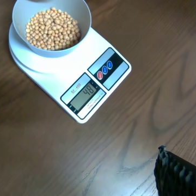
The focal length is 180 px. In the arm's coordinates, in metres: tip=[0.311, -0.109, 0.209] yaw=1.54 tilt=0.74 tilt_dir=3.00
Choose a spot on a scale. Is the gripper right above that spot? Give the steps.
Scale: pixel (56, 82)
Where the gripper would land: (60, 152)
Error right in the image ≈ -0.010 m
Error up in the image ≈ 0.119 m
Image right, in the arm's axes = (cos(yaw), sin(yaw)) = (cos(1.54), sin(1.54)) = (0.031, 1.000)
Image up, in the arm's axes = (-sin(yaw), cos(yaw)) = (-1.000, 0.031)
Move = error right · image right + error up · image up = -0.010 · (0.031, 1.000) + 0.119 · (-1.000, 0.031) = (-0.119, -0.006) m
Goal = tip + move = (0.311, -0.109) + (-0.119, -0.006) = (0.192, -0.115) m
Distance to move = √((-0.119)² + (-0.006)²) = 0.119 m
Lined up (within 0.02 m)? 0.119 ≥ 0.02, so no
